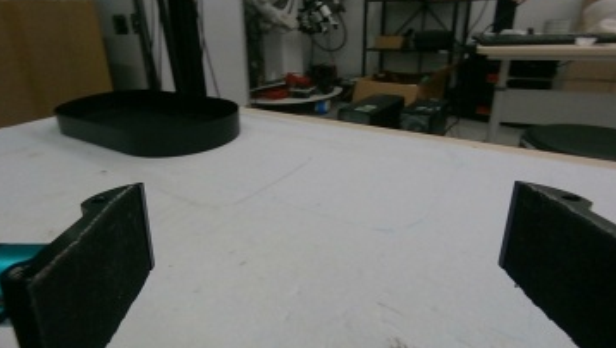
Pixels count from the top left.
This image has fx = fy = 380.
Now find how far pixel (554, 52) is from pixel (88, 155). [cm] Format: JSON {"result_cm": 129.8}
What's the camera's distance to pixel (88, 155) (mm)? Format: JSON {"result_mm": 409}
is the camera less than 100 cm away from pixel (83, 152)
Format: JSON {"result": true}
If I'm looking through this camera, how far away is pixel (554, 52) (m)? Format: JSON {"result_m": 1.174}
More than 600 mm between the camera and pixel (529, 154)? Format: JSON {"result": false}
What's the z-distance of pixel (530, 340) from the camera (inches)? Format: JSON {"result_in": 6.7}
